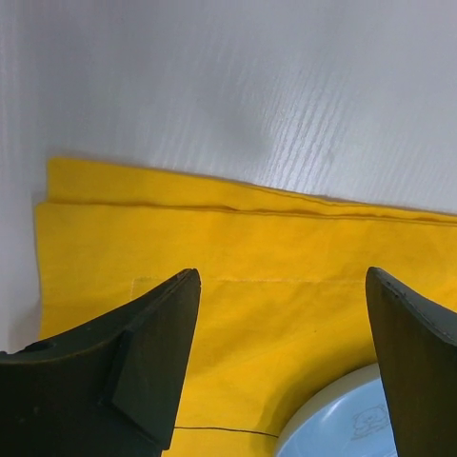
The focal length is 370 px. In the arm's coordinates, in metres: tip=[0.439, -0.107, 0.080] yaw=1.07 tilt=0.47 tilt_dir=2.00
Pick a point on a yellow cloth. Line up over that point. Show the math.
Yellow cloth: at (281, 259)
Spot straight below the gripper: (250, 214)
Offset right in the picture ≈ 0.018 m
Offset up in the picture ≈ -0.033 m
Picture right, in the arm's axes = (cos(yaw), sin(yaw)) = (cos(1.07), sin(1.07)) = (0.480, 0.877)
Picture up, in the arm's axes = (-sin(yaw), cos(yaw)) = (-0.877, 0.480)
Move = offset right · picture right + offset up · picture up = 0.018 · (0.480, 0.877) + (-0.033) · (-0.877, 0.480) = (0.038, 0.000) m
New position = tip + move = (0.439, -0.107) + (0.038, 0.000) = (0.477, -0.107) m
Length of the move = √(0.038² + 0.000²) = 0.038 m
Already lined up (within 0.02 m)? 0.038 ≥ 0.02, so no
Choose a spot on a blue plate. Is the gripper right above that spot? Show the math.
Blue plate: at (343, 423)
Spot straight below the gripper: (250, 214)
Offset right in the picture ≈ 0.075 m
Offset up in the picture ≈ -0.223 m
Picture right, in the arm's axes = (cos(yaw), sin(yaw)) = (cos(1.07), sin(1.07)) = (0.480, 0.877)
Picture up, in the arm's axes = (-sin(yaw), cos(yaw)) = (-0.877, 0.480)
Move = offset right · picture right + offset up · picture up = 0.075 · (0.480, 0.877) + (-0.223) · (-0.877, 0.480) = (0.232, -0.041) m
New position = tip + move = (0.439, -0.107) + (0.232, -0.041) = (0.671, -0.148) m
Length of the move = √(0.232² + (-0.041)²) = 0.236 m
Lined up (within 0.02 m)? 0.236 ≥ 0.02, so no
